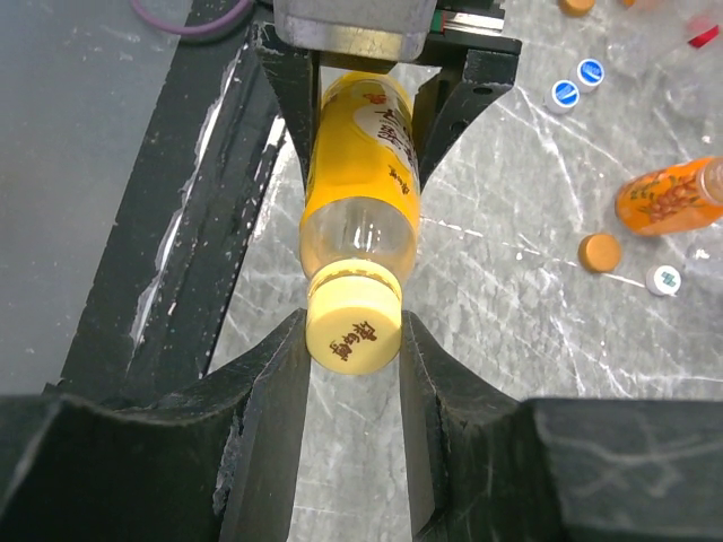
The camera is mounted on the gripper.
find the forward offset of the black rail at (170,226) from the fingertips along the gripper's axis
0.202 metres.
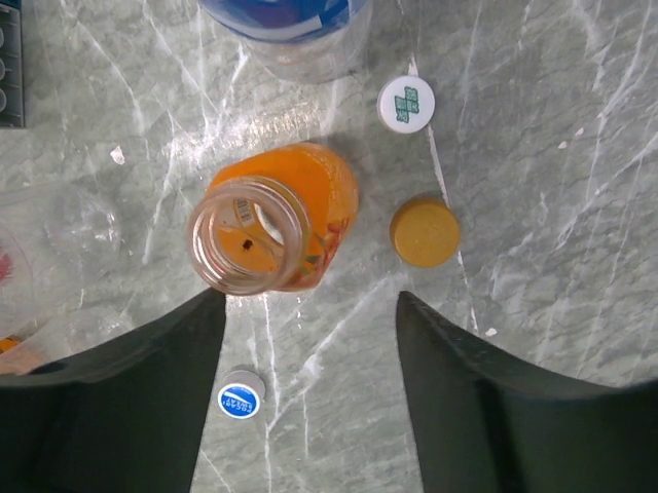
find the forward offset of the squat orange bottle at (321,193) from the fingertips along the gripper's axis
0.032 metres.
